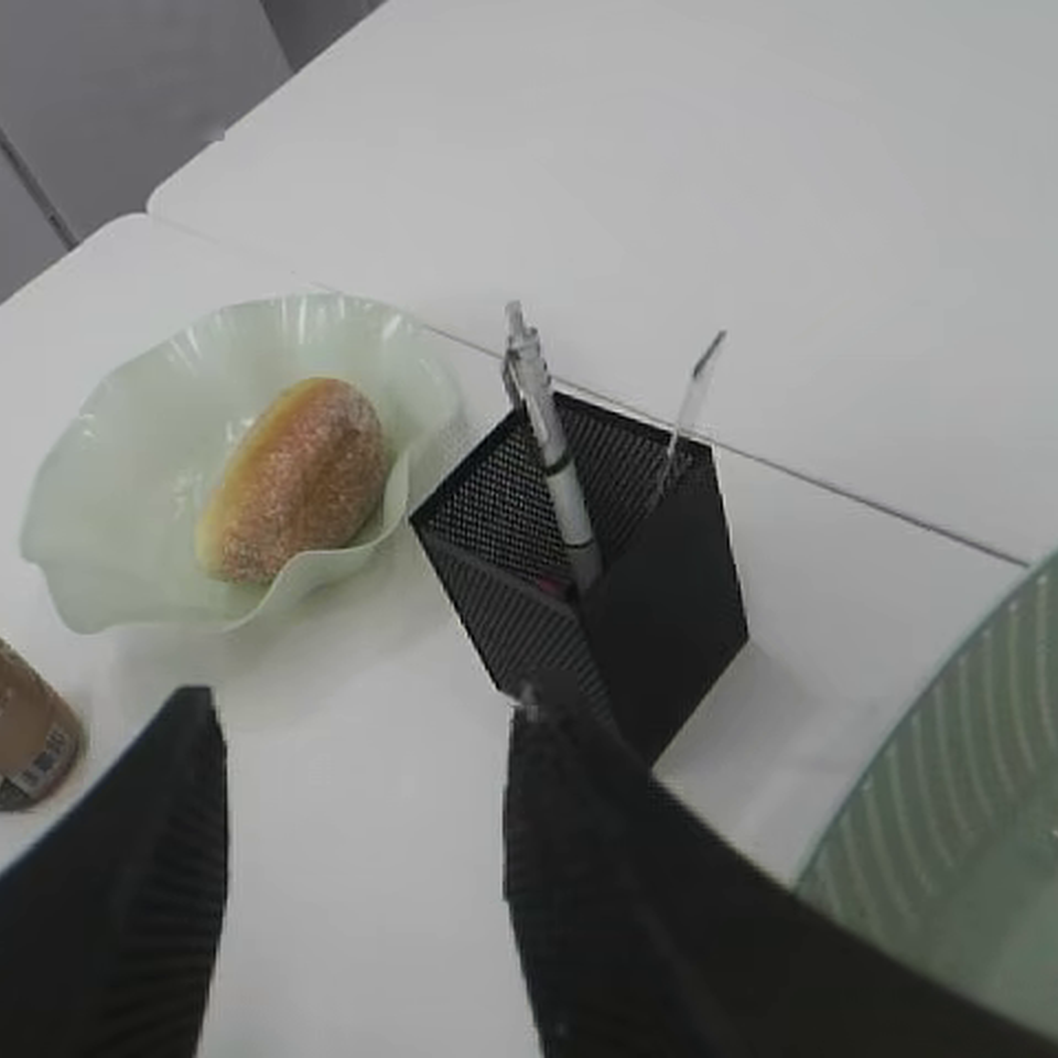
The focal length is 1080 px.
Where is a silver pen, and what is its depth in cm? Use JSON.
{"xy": [525, 369], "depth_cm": 36.5}
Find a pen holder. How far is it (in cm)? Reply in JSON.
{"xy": [646, 640], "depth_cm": 35.0}
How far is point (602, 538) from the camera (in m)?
0.43
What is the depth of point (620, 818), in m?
0.09
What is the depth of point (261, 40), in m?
1.49
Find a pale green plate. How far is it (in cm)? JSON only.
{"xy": [124, 486], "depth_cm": 56.8}
